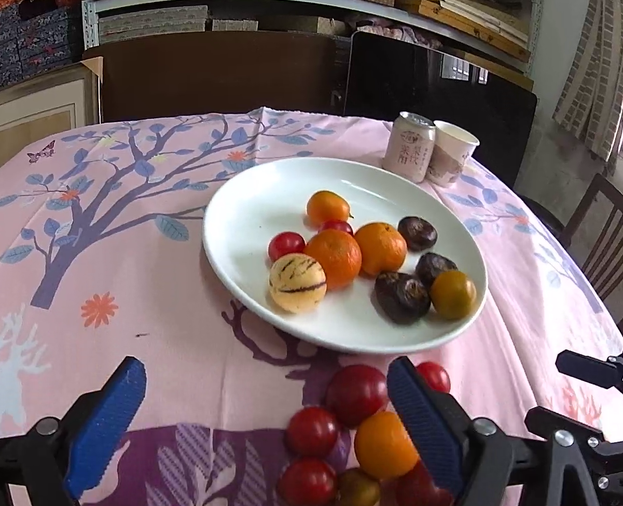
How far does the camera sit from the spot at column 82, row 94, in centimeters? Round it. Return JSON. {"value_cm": 77}
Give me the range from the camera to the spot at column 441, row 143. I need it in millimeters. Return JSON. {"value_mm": 408}
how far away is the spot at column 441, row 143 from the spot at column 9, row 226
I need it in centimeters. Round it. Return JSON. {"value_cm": 57}
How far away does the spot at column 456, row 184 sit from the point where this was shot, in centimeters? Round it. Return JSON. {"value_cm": 46}
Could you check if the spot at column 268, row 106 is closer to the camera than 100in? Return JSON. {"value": true}
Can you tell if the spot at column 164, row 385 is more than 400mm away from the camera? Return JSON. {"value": false}
